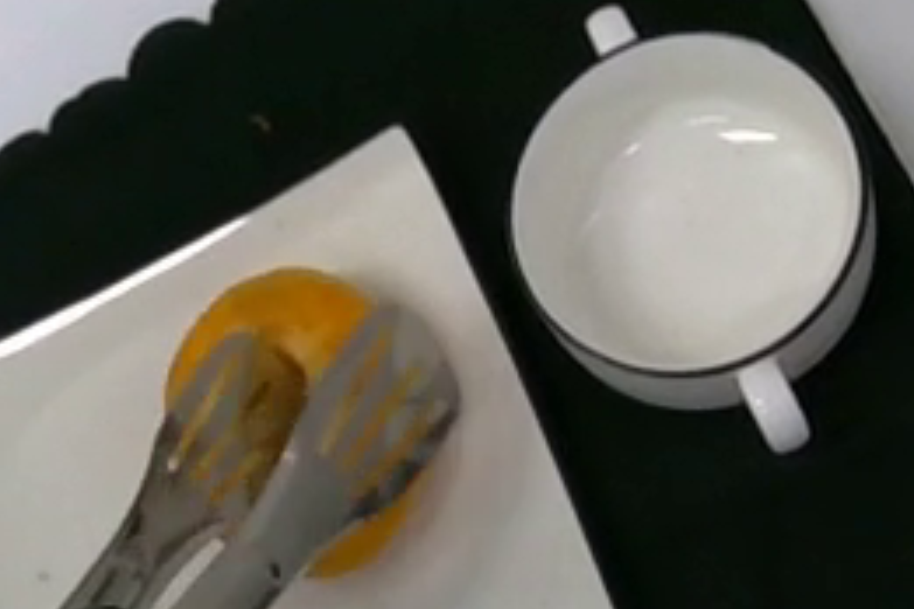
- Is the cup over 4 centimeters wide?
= Yep.
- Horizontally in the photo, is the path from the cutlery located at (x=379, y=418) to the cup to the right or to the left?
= right
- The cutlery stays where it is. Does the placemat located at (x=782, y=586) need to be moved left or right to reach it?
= left
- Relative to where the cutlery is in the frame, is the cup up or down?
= up
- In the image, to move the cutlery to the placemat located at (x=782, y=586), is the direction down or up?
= down
